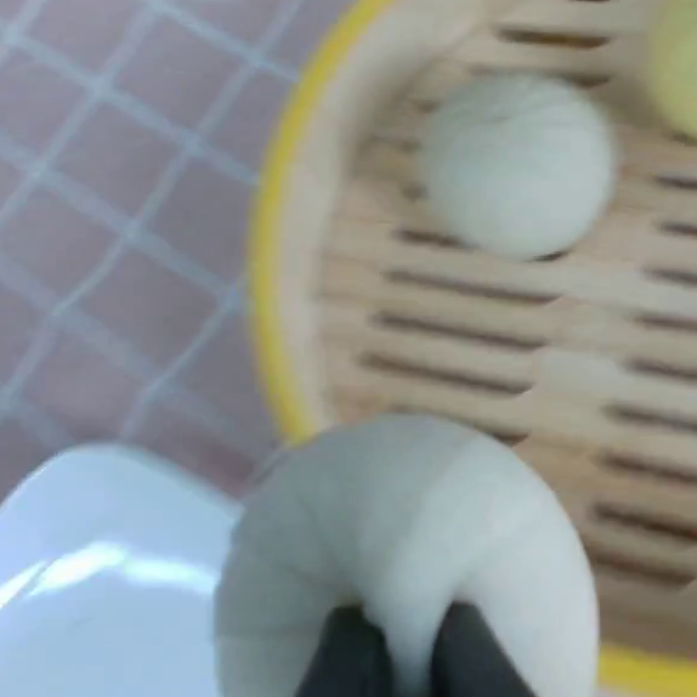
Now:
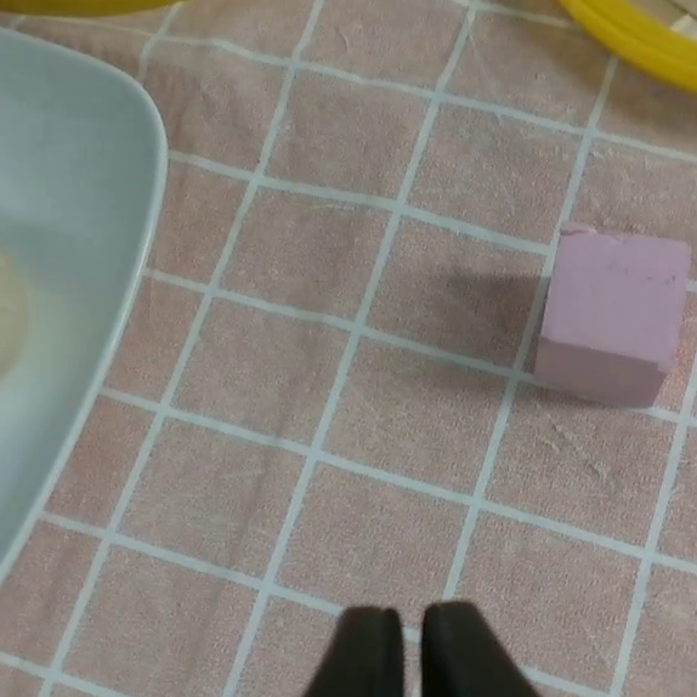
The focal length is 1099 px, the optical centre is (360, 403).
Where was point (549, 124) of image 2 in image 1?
out of view
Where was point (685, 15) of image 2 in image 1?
out of view
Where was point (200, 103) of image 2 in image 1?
out of view
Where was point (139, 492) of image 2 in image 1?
out of view
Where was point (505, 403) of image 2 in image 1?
out of view
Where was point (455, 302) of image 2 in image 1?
out of view
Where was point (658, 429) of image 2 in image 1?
out of view
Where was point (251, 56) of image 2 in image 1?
out of view
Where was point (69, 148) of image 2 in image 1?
out of view
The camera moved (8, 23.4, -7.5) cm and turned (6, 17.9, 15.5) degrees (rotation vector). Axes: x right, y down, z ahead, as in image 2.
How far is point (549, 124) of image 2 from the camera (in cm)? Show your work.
Match in image 1: out of view, so can't triangulate
Depth by eye ≈ 34.0 cm
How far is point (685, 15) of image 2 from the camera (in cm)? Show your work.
Match in image 1: out of view, so can't triangulate
Depth by eye ≈ 34.0 cm
